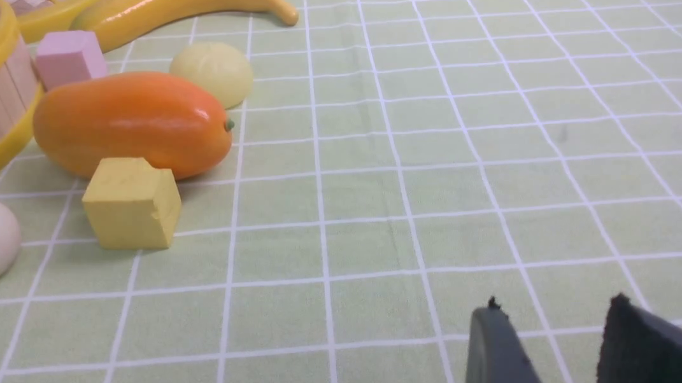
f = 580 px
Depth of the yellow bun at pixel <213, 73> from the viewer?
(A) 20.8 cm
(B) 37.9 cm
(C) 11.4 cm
B
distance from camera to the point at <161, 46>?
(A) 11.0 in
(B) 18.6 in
B
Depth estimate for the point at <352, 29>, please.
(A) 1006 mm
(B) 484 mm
B
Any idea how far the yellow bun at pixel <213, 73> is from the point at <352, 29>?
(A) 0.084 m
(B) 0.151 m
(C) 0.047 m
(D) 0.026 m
B
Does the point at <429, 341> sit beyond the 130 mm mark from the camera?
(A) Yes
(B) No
A
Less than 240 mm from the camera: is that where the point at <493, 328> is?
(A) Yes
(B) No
A
